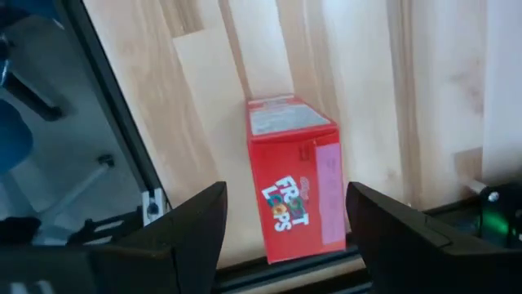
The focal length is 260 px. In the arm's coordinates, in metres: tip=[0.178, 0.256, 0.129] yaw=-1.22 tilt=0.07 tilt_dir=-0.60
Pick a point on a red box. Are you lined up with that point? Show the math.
Red box: at (292, 135)
Where the gripper would land: (284, 178)
Offset right in the image: about 0.003 m
Offset up in the image: about 0.021 m
Image right, in the arm's axes = (cos(yaw), sin(yaw)) = (cos(-1.22), sin(-1.22)) = (0.344, -0.939)
Image up, in the arm's axes = (-sin(yaw), cos(yaw)) = (0.939, 0.344)
Move = offset right * image right + offset up * image up = 0.003 * (0.344, -0.939) + 0.021 * (0.939, 0.344) = (0.021, 0.004) m
Target = tip + move = (0.178, 0.256) + (0.021, 0.004) = (0.199, 0.260) m
Length of the move = sqrt(0.021^2 + 0.004^2) = 0.021 m
Lined up (within 0.02 m)? 0.021 >= 0.02, so no
